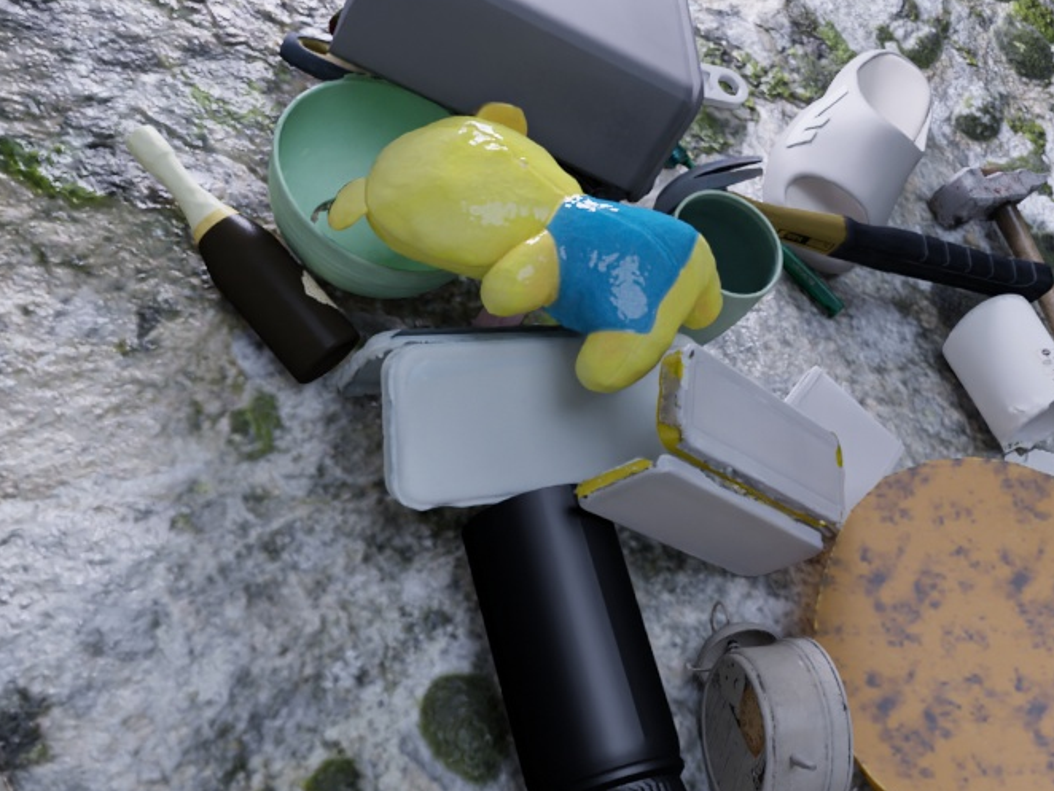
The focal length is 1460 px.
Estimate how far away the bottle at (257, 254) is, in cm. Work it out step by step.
Edges: (130, 128), (336, 366)
Physical span ≈ 18.8 cm
Apparent span = √((336 − 130)² + (366 − 128)²) = 315 px
Depth = focal length × physical span ÷ apparent span = 1460 × 18.8 ÷ 315 = 87.1 cm
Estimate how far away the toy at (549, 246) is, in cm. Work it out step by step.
Edges: (397, 137), (700, 328)
Physical span ≈ 20.7 cm
Apparent span = √((700 − 397)² + (328 − 137)²) = 358 px
Depth = focal length × physical span ÷ apparent span = 1460 × 20.7 ÷ 358 = 84.4 cm
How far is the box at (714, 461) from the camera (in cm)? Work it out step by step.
Edges: (659, 388), (846, 511)
Physical span ≈ 13.2 cm
Apparent span = √((846 − 659)² + (511 − 388)²) = 224 px
Depth = focal length × physical span ÷ apparent span = 1460 × 13.2 ÷ 224 = 86.0 cm
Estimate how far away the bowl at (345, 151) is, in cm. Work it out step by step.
Edges: (361, 75), (361, 295)
Physical span ≈ 13.8 cm
Apparent span = 295 − 75 = 220 px
Depth = focal length × physical span ÷ apparent span = 1460 × 13.8 ÷ 220 = 91.6 cm
